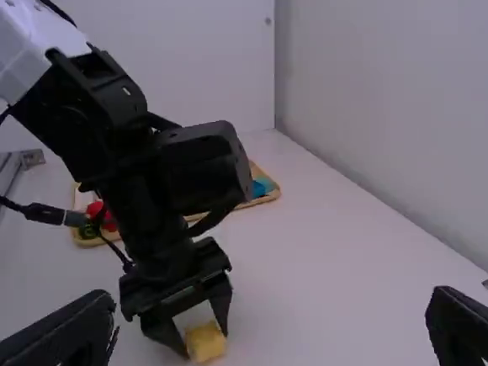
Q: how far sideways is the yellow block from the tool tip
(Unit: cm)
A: 7.0 centimetres left
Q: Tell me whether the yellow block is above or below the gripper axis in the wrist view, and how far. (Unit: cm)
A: 22.6 centimetres down
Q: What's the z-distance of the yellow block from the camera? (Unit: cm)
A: 34.6 centimetres
